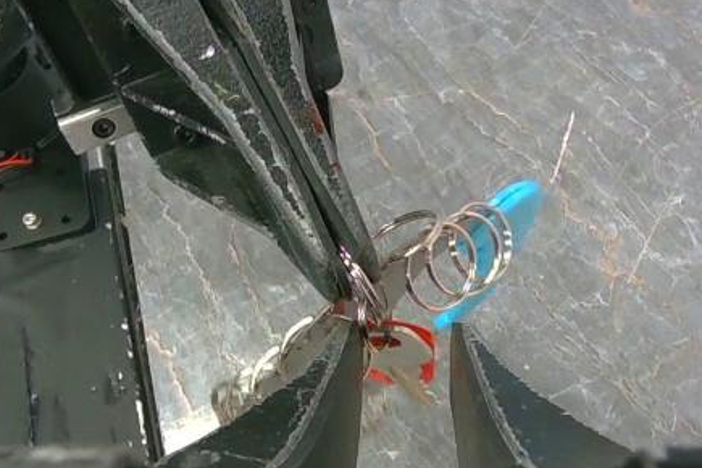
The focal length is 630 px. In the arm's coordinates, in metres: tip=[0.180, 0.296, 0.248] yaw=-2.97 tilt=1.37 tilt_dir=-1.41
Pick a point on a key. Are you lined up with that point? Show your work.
Key: at (405, 347)
Where the gripper would land if lowered straight down: (407, 339)
Offset right in the picture: about 0.000 m
Offset up in the picture: about -0.002 m
Picture right, in the arm's axes = (cos(yaw), sin(yaw)) = (cos(-2.97), sin(-2.97)) = (-0.985, -0.171)
Picture up, in the arm's axes = (-sin(yaw), cos(yaw)) = (0.171, -0.985)
Move = offset right * picture right + offset up * picture up = 0.000 * (-0.985, -0.171) + (-0.002) * (0.171, -0.985) = (0.000, 0.002) m
New position = tip + move = (0.180, 0.296) + (0.000, 0.002) = (0.180, 0.298) m
Distance to move = sqrt(0.000^2 + 0.002^2) = 0.002 m
Lined up (within 0.02 m)? 0.002 < 0.02, so yes
